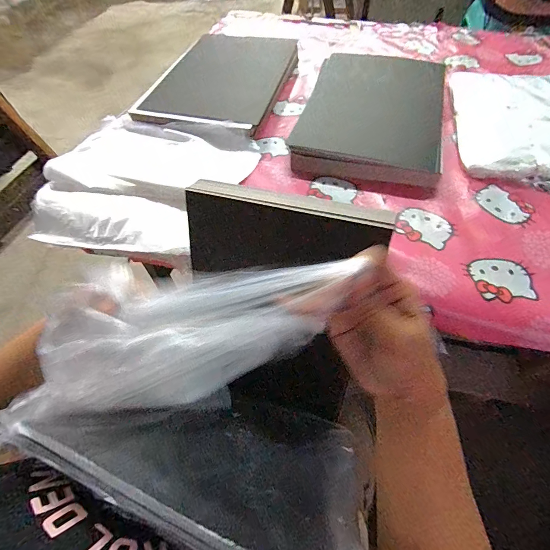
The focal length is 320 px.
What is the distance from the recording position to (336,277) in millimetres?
227

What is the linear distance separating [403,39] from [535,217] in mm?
665

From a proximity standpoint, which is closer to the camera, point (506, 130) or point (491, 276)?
point (491, 276)

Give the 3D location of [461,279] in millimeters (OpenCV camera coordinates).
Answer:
(249, 6, 432)

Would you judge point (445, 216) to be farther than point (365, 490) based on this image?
Yes

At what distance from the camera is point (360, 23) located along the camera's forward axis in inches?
35.58

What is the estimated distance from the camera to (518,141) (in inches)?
22.06

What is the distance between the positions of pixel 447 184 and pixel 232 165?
375 mm

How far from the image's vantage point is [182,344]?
245 millimetres

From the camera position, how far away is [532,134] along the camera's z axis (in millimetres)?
559

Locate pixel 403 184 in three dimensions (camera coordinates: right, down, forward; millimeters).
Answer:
(217, -153, 547)

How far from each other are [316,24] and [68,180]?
822mm

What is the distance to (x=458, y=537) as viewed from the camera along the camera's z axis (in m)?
0.237

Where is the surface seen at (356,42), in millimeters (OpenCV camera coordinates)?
(216, -613, 854)

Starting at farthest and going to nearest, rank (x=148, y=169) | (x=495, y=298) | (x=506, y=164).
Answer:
1. (x=148, y=169)
2. (x=506, y=164)
3. (x=495, y=298)

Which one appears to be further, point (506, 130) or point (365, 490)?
point (506, 130)

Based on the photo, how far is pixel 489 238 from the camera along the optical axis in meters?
0.472

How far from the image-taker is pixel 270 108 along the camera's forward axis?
70.7 cm

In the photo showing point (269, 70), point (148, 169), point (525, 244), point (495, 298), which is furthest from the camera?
point (269, 70)

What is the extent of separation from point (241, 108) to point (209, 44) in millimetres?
157

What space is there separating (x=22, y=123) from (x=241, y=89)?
1.403 metres

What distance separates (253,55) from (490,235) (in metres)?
0.688

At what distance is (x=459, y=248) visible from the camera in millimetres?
468
